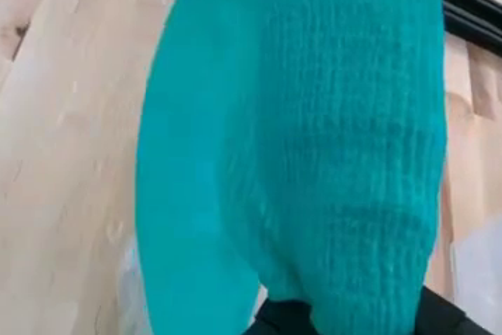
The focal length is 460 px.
> Is the teal bandage at (303, 168) on the gripper's right or left side?
left
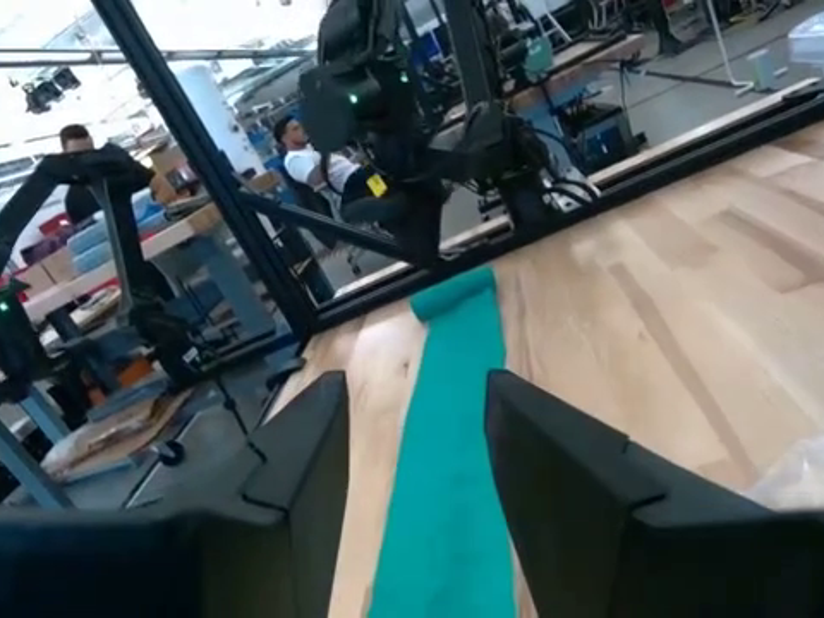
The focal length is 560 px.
> Is the bandage at (447, 428) on the gripper's right or left side?
right
